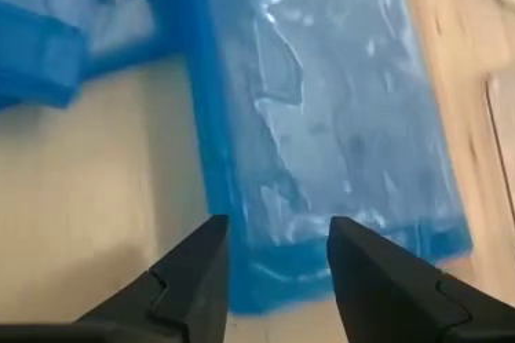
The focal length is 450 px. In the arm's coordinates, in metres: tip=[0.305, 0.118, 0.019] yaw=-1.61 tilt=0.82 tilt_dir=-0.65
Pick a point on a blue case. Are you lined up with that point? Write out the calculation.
Blue case: pixel (324, 148)
Going straight down, the gripper lands at: (251, 237)
Offset right in the image ≈ 0.031 m
Offset up in the image ≈ 0.031 m
Image right, in the arm's axes = (cos(yaw), sin(yaw)) = (cos(-1.61), sin(-1.61)) = (-0.039, -0.999)
Image up, in the arm's axes = (-sin(yaw), cos(yaw)) = (0.999, -0.039)
Move = offset right × image right + offset up × image up = 0.031 × (-0.039, -0.999) + 0.031 × (0.999, -0.039) = (0.030, -0.032) m
New position = tip + move = (0.305, 0.118) + (0.030, -0.032) = (0.335, 0.086) m
Length of the move = √(0.030² + (-0.032)²) = 0.044 m
Lined up (within 0.02 m)? 0.044 ≥ 0.02, so no
